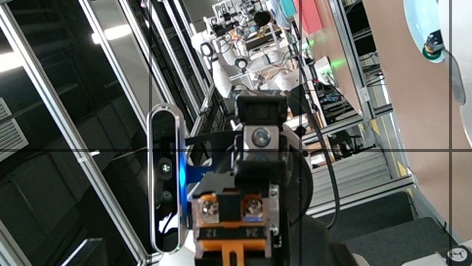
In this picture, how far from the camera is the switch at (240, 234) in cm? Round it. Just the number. 15
